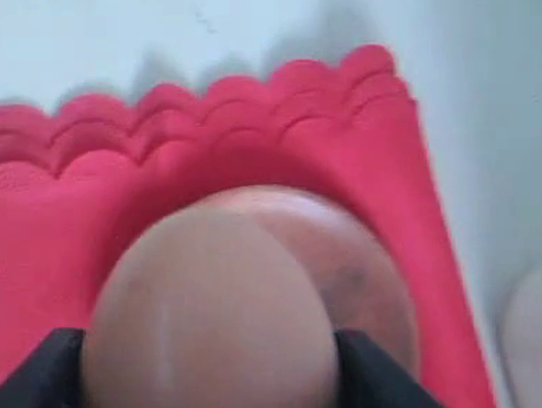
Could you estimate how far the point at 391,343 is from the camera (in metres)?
0.335

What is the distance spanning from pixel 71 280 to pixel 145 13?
134mm

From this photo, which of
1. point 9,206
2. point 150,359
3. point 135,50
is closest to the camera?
point 150,359

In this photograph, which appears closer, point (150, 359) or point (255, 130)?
point (150, 359)

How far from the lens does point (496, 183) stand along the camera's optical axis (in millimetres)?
387

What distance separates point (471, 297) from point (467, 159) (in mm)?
74

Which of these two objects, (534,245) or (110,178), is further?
(534,245)

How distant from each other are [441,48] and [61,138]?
216mm

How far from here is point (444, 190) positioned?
374 millimetres

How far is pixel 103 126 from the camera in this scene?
0.309 meters

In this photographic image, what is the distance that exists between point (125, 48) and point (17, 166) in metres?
0.078

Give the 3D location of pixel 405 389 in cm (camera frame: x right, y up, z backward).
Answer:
(1.8, -2.5, -9.7)

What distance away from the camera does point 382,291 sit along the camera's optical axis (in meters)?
0.339

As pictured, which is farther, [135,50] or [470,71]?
[470,71]

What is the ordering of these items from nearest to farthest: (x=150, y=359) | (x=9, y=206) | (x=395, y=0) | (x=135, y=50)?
(x=150, y=359), (x=9, y=206), (x=135, y=50), (x=395, y=0)

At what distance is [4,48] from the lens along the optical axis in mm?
301

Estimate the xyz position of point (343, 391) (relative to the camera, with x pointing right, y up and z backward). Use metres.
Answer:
(0.011, -0.028, -0.105)

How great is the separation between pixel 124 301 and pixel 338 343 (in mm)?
36

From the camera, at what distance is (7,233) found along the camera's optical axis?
0.287m

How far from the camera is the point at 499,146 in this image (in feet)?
1.287

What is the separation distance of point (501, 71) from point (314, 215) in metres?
0.152

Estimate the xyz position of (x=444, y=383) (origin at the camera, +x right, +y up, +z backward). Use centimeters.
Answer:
(8.3, -8.6, -34.5)

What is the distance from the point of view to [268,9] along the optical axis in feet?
1.169
